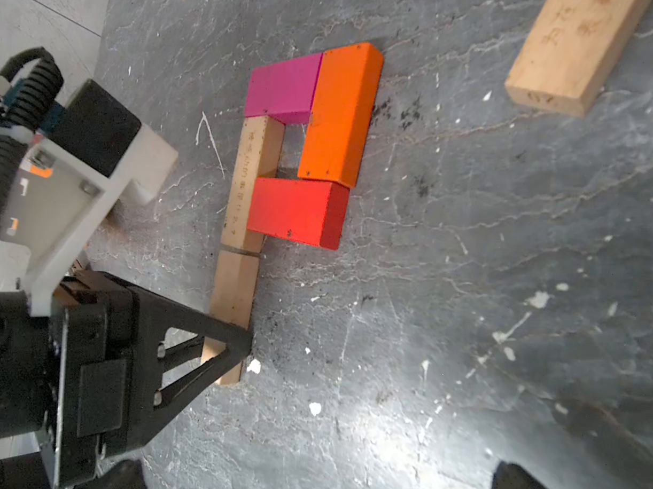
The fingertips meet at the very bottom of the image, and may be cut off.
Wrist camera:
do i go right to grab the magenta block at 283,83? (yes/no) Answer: No
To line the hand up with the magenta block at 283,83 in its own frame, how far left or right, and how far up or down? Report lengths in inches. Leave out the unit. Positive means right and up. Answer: [-1.0, 3.4]
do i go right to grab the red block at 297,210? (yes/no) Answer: No
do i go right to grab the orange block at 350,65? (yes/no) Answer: Yes
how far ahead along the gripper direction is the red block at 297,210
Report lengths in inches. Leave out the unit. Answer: 4.7
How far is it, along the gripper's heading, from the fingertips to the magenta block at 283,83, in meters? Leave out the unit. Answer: 0.166
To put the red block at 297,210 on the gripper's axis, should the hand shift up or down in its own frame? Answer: up
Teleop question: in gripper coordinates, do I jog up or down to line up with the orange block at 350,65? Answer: up
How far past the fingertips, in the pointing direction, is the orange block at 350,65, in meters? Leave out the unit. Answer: 0.134
